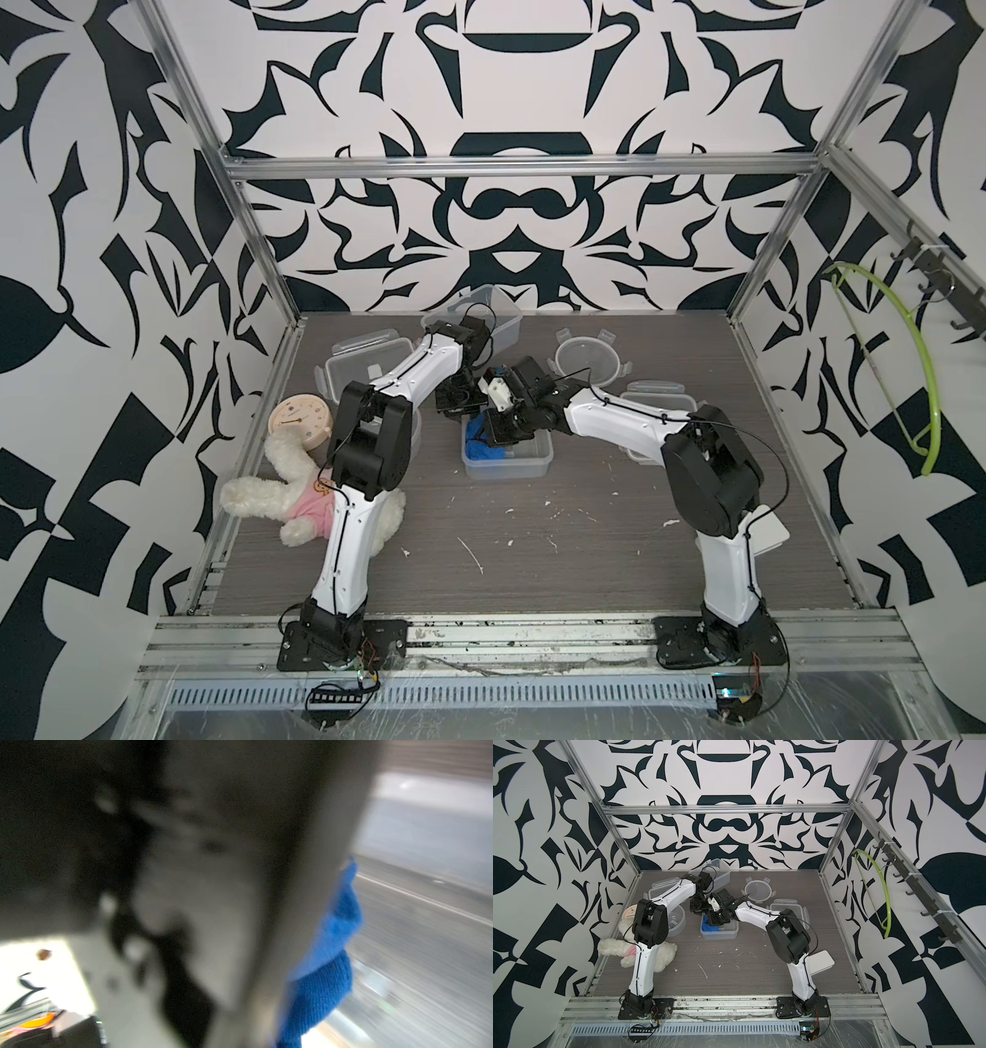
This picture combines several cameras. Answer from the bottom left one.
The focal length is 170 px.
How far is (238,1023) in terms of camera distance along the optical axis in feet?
0.127

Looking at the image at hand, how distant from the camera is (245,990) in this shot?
0.035 meters

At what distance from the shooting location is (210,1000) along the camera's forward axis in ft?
0.124

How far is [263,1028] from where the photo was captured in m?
0.043
